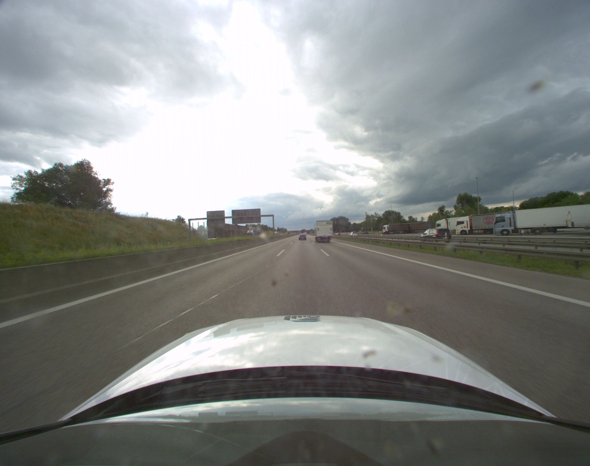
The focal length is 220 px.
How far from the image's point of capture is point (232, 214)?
66.8 meters

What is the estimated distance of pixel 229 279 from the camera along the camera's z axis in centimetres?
755

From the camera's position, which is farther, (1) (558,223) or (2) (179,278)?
(1) (558,223)

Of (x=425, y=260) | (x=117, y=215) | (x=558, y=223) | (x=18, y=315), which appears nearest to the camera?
(x=18, y=315)

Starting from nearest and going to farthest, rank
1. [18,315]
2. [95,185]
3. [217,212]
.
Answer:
[18,315]
[217,212]
[95,185]

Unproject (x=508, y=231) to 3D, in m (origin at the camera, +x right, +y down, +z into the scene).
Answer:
(34.39, -0.10, 36.29)

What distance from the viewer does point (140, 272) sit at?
8199 mm

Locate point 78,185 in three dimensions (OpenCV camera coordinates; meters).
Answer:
(-68.92, -14.28, 68.93)

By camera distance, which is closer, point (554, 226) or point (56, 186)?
point (554, 226)

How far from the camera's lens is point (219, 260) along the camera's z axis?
13.2 m

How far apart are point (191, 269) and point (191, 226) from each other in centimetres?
7450

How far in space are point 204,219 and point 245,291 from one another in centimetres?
6603

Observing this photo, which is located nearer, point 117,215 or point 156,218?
point 117,215

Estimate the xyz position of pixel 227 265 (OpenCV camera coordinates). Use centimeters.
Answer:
(-356, 166, 1090)

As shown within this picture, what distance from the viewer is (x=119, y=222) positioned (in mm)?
49904

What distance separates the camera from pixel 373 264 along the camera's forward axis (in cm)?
1045

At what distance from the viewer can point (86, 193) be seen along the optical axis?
7036cm

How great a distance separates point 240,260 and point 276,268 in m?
4.21

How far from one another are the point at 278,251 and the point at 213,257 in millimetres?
5389

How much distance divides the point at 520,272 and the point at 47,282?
45.8 feet

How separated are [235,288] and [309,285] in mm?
2084

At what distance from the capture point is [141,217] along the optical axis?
6102cm

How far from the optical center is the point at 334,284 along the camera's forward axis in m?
6.36
